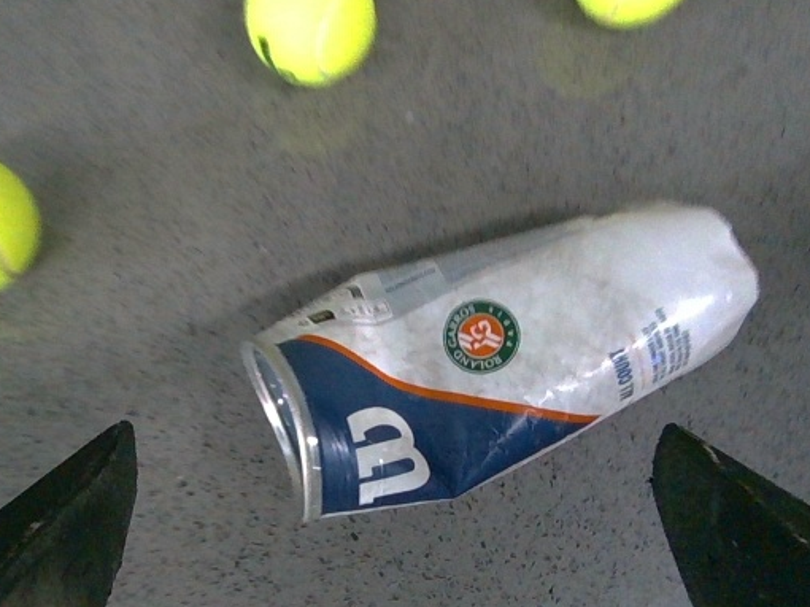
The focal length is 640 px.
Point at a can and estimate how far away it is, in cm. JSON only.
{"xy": [432, 375], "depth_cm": 24.4}
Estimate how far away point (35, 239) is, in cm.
30.3
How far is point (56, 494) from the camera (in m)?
0.080
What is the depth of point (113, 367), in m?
0.301
